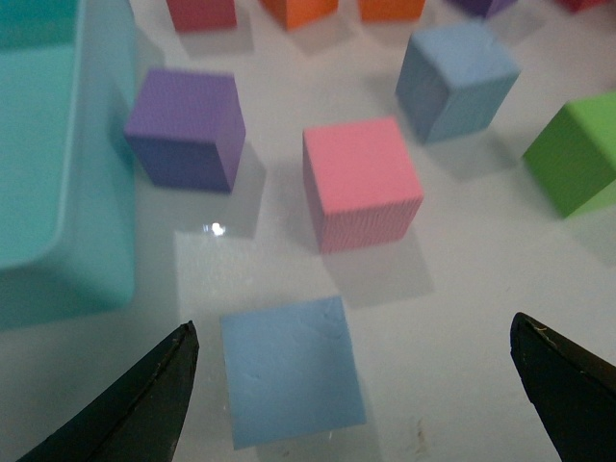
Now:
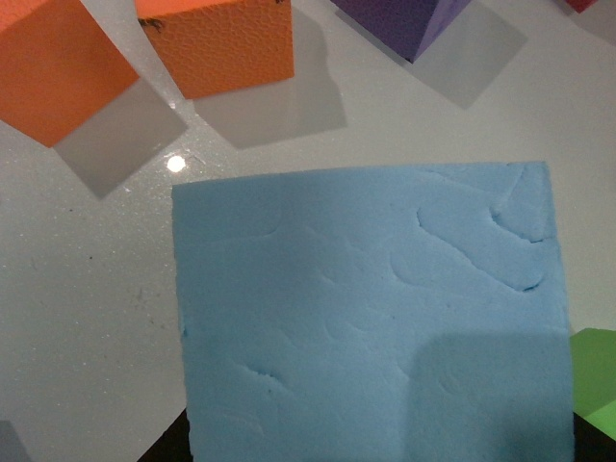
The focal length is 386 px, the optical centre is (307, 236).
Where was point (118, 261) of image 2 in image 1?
[327, 84]
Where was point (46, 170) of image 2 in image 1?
[290, 44]
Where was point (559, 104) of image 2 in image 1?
[574, 53]
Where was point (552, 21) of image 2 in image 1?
[568, 20]
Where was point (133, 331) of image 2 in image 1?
[333, 114]
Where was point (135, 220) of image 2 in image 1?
[337, 69]
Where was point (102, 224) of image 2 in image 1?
[319, 68]
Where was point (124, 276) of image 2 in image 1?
[329, 91]
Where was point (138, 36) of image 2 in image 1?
out of view
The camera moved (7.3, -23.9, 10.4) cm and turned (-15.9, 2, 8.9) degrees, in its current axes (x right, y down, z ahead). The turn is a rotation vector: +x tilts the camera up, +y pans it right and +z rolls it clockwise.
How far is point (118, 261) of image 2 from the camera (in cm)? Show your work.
Match in image 1: (327, 84)
Lens distortion: small
Corrected for the turn = (327, 84) rotated by (15.9, -2, -8.9) degrees = (279, -59)
Disparity in y = -59 - 261 = -320 px
Pixels from centre = -59 - 236 = -295 px
Depth = (focal length · move down - pixels from centre · move ahead) / disparity = (386 · (-23.9) - (-295) · 10.4) / (-320) = (-9225.4 - (-3068)) / (-320) = -6157.4 / (-320) = 19.2 cm
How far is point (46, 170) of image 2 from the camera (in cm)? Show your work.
Match in image 1: (290, 44)
Lens distortion: small
Corrected for the turn = (290, 44) rotated by (15.9, -2, -8.9) degrees = (226, -109)
Disparity in y = -109 - 170 = -279 px
Pixels from centre = -109 - 236 = -345 px
Depth = (focal length · move down - pixels from centre · move ahead) / disparity = (386 · (-23.9) - (-345) · 10.4) / (-279) = (-9225.4 - (-3588)) / (-279) = -5637.4 / (-279) = 20.2 cm
